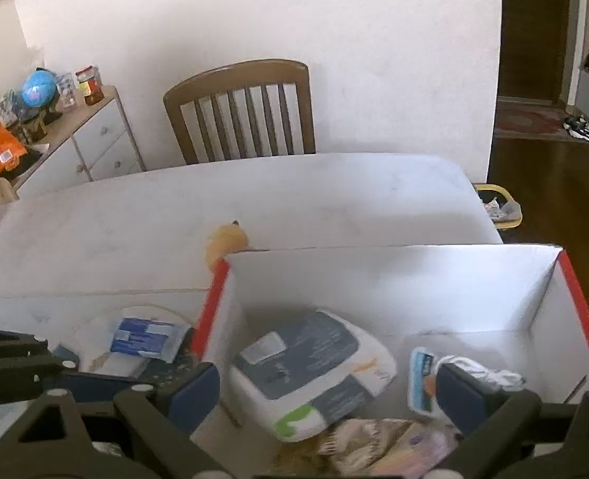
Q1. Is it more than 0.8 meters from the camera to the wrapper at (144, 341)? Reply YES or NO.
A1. NO

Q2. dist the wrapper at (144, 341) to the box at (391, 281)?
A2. 0.262 meters

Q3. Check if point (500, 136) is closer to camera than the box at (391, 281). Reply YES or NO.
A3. NO

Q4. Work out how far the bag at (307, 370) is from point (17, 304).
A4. 0.496 meters

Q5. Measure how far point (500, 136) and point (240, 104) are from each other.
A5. 1.714 meters

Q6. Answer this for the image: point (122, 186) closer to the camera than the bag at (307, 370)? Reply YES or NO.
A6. NO

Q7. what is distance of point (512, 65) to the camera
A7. 2.335 meters

